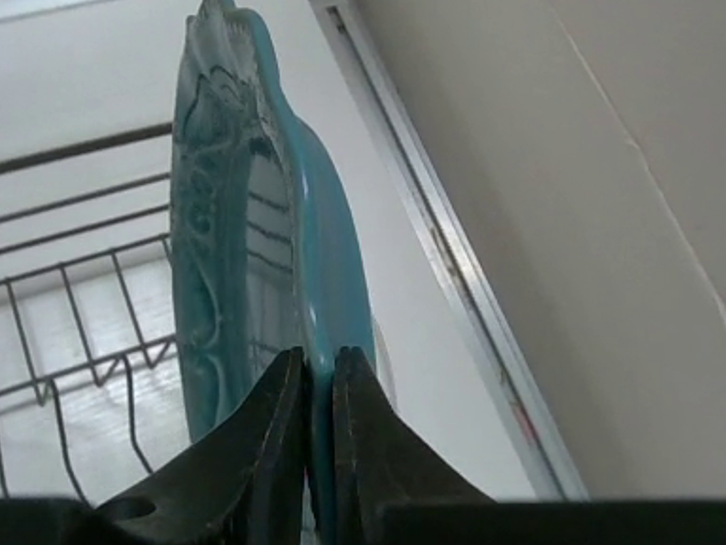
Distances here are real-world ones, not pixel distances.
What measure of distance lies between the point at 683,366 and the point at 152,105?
14.27 inches

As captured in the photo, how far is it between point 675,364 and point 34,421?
35.3 centimetres

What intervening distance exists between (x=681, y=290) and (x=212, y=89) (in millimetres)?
276

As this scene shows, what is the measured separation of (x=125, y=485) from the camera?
41.3 cm

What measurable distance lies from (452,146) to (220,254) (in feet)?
1.106

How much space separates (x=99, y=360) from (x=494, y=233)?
272 mm

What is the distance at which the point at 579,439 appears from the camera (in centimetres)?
49.0

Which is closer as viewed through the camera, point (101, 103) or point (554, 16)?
point (554, 16)

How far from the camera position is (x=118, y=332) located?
0.439 metres

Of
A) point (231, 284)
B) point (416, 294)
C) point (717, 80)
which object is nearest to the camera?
point (231, 284)

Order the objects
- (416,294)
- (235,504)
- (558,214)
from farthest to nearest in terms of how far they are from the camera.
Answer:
(416,294) > (558,214) > (235,504)

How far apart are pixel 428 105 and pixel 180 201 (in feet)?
1.115

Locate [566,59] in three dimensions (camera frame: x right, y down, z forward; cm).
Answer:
(11.1, -11.7, 40.9)

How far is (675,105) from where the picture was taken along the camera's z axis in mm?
351

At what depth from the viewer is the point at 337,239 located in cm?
14.2

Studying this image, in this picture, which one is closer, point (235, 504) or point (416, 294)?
point (235, 504)

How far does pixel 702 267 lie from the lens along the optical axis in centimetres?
36.8

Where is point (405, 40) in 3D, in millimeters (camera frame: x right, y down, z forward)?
(31, -172, 553)

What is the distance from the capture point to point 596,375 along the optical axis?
1.531 ft

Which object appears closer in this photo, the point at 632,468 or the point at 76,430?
the point at 76,430

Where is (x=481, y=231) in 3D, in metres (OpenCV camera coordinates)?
(0.084, -0.029, 0.534)

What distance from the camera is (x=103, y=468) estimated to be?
0.413 meters

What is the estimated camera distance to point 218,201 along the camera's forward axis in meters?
0.224
